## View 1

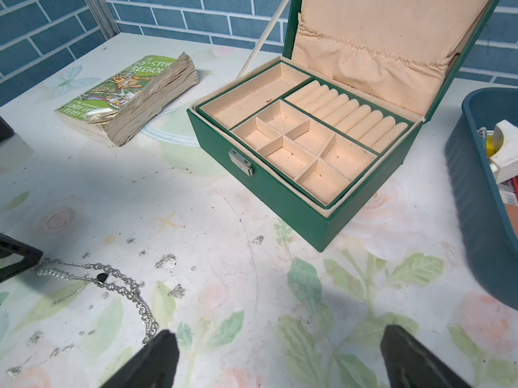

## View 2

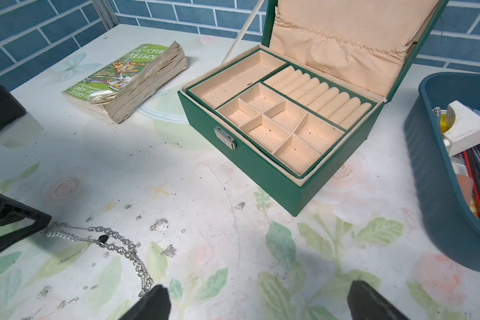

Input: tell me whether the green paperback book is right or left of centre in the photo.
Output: Left.
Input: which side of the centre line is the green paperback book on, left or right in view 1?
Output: Left.
